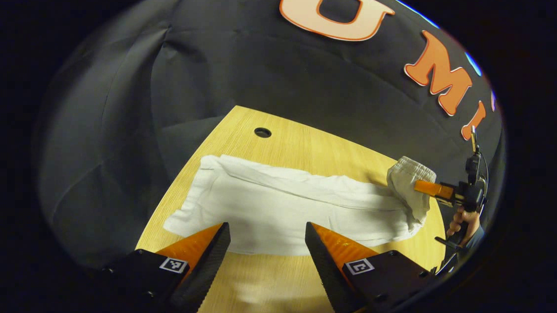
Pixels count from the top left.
the wooden desk at (298,146) z-depth (cm) ... 53
the white trousers at (293,208) z distance from camera (cm) ... 32
depth order the surface at (258,108) vs the surface at (247,145) - farther ... surface at (258,108)
the surface at (346,95) depth from viewpoint (cm) ... 49
the surface at (183,115) z-depth (cm) ... 51
farther item, the surface at (264,116) vs the surface at (270,201) ... surface at (264,116)
